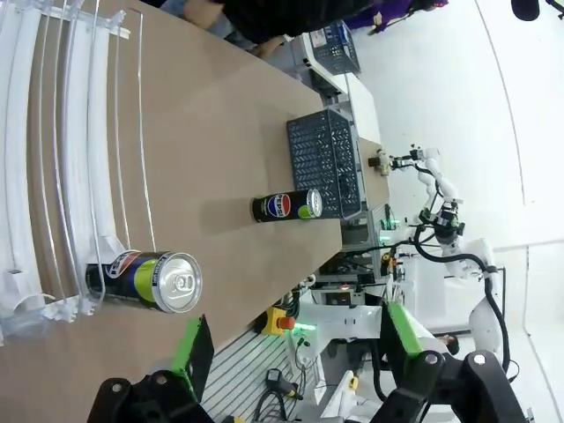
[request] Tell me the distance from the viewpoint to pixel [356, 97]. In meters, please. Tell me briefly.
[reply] It's about 2.535 m away.
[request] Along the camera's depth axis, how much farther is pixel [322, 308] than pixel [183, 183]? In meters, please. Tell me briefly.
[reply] About 0.547 m.
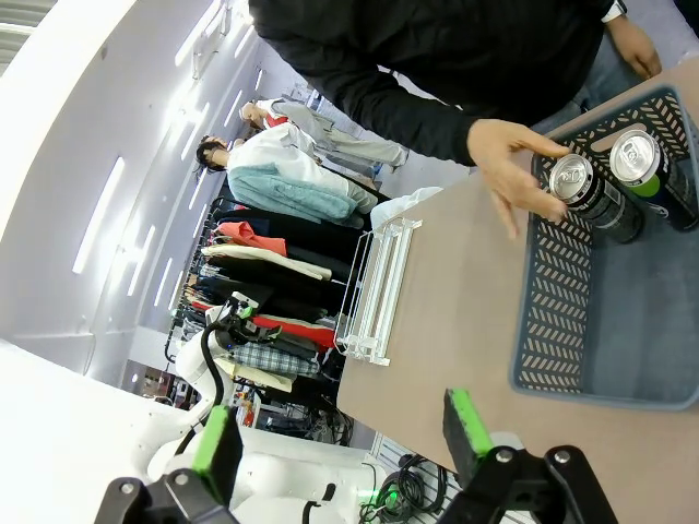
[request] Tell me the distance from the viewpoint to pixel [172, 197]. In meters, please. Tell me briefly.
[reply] It's about 4.546 m away.
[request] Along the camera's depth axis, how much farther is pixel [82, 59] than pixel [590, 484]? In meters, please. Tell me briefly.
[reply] About 1.693 m.
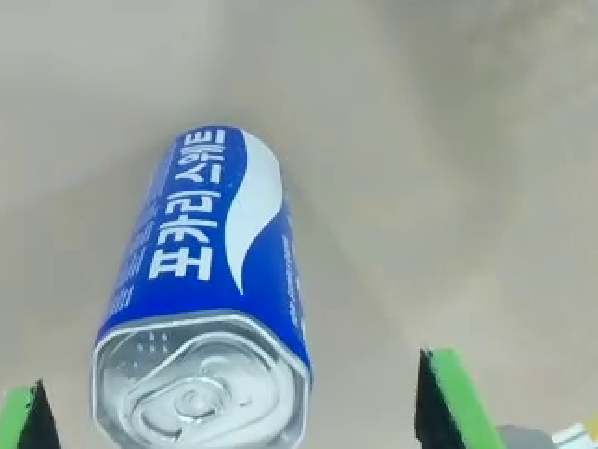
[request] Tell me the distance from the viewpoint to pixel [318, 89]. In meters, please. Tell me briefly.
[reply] It's about 0.249 m away.
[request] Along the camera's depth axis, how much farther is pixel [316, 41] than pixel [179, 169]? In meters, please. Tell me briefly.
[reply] About 0.037 m.
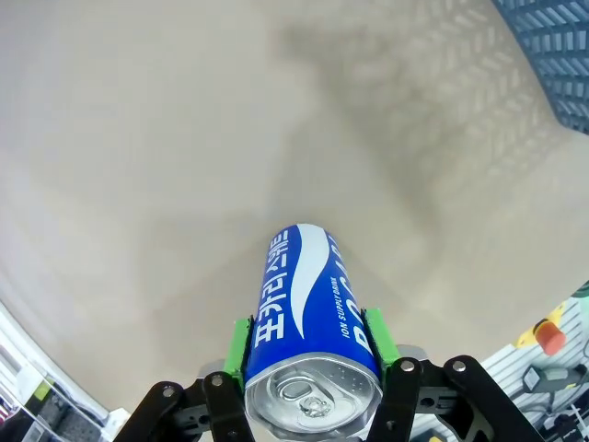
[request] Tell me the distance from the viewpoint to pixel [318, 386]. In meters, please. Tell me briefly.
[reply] It's about 0.103 m away.
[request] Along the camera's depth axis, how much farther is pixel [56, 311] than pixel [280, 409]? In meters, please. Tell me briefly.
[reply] About 0.167 m.
